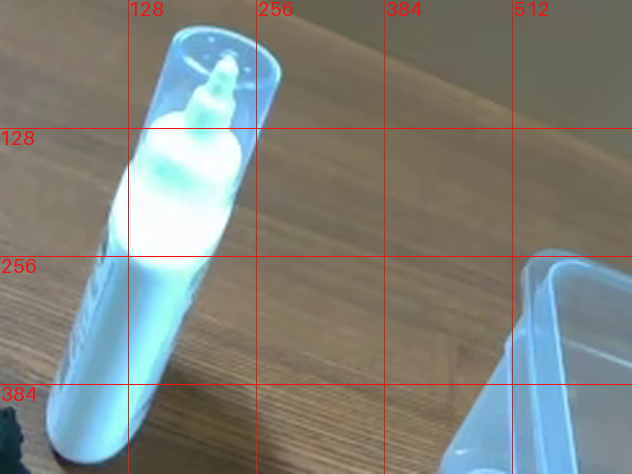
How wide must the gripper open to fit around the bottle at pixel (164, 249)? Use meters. 0.027 m
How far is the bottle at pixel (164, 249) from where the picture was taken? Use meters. 0.216 m
